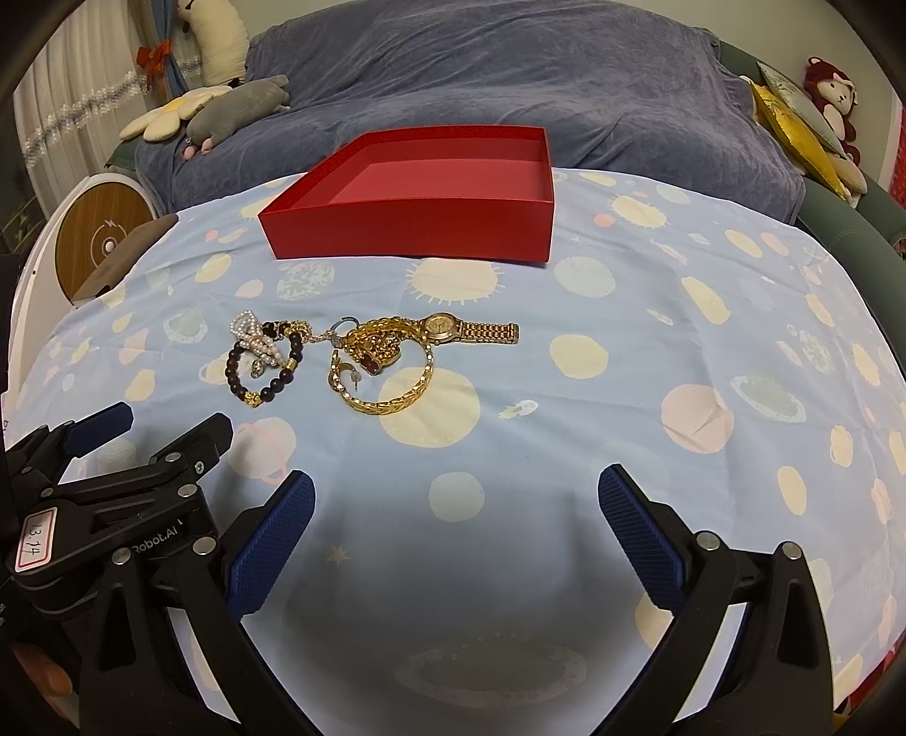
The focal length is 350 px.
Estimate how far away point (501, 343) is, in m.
0.20
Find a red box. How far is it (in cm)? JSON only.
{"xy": [457, 218], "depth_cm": 22.5}
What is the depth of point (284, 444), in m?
0.17
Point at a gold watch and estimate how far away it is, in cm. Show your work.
Position in the image: (441, 328)
Endpoints: (423, 328), (518, 328)
Span in pixels = 518 − 423 = 95 px
True span ≈ 5.7 cm
Depth = focal length × true span / span in pixels = 350 × 5.7 / 95 = 21.0 cm
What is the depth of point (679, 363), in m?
0.18
